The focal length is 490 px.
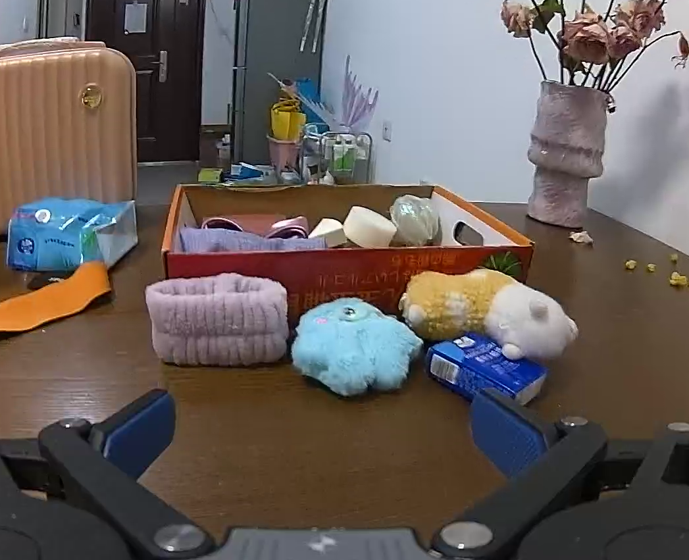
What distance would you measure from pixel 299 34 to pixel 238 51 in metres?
0.406

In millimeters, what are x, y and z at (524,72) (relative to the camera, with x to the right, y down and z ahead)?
(476, -542, 1151)

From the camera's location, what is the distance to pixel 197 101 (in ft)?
14.483

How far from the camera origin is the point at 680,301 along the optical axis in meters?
0.521

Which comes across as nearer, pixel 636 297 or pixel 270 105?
pixel 636 297

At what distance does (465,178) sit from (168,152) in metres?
3.803

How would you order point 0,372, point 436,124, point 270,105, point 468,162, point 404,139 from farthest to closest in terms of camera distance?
point 270,105 → point 404,139 → point 436,124 → point 468,162 → point 0,372

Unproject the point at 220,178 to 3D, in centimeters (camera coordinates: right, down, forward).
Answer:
(-82.6, -67.5, 316.2)

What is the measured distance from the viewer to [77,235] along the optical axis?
1.493ft

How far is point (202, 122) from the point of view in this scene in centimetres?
452.0

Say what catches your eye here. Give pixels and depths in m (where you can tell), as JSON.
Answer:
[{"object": "blue packet", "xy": [64, 243], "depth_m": 0.451}, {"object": "peach suitcase", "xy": [31, 137], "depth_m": 0.493}, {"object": "blue plush toy", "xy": [354, 348], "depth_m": 0.327}, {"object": "orange cardboard box", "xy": [347, 266], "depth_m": 0.389}, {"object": "lilac towel roll", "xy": [219, 322], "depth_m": 0.327}, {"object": "blue tissue pack", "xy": [485, 378]}]

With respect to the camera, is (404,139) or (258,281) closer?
(258,281)

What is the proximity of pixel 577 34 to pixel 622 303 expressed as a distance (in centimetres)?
34.8

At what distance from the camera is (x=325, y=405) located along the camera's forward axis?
319 mm

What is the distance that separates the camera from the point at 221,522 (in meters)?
0.221

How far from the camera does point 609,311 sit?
482 mm

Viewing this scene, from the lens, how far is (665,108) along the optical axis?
73.2 cm

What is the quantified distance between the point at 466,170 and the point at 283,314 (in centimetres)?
126.4
